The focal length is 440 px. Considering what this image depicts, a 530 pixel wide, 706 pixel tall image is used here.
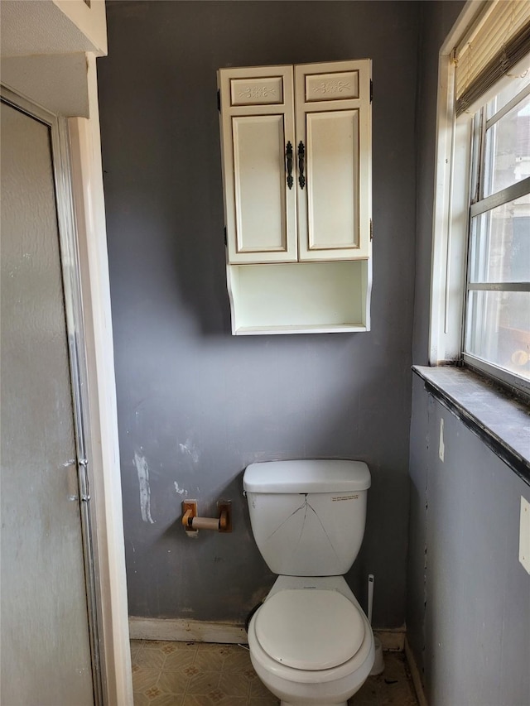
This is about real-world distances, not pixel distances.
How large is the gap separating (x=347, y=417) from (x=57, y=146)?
1.30 meters

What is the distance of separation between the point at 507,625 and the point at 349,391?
37.0 inches

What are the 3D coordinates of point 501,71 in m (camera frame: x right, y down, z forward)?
(0.56, -0.67, 1.04)

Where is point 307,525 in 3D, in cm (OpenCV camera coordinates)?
(16, 63, 160)

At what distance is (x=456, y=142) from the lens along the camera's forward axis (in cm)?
137

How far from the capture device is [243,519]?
179 centimetres

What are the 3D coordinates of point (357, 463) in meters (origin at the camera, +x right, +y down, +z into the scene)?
(0.36, 0.43, 1.71)

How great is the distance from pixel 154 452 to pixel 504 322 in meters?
1.35

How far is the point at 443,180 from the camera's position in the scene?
1388mm

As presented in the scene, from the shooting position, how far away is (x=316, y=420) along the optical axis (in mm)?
1724

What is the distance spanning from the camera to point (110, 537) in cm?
110

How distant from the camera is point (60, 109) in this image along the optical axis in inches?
37.3

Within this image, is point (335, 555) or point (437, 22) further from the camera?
point (335, 555)

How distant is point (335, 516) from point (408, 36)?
1711 mm

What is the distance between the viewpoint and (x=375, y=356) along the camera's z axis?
1.68m

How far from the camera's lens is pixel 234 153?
1.43 meters

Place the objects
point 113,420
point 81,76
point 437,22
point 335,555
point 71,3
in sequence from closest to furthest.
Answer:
1. point 71,3
2. point 81,76
3. point 113,420
4. point 437,22
5. point 335,555

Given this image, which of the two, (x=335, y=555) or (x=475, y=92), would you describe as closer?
(x=475, y=92)

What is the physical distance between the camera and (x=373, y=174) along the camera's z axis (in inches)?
62.2

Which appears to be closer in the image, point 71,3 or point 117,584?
point 71,3

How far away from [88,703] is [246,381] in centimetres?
106

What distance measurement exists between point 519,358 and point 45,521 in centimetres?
118

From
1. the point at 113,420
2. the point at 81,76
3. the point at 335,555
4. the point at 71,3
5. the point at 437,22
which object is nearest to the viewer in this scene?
the point at 71,3
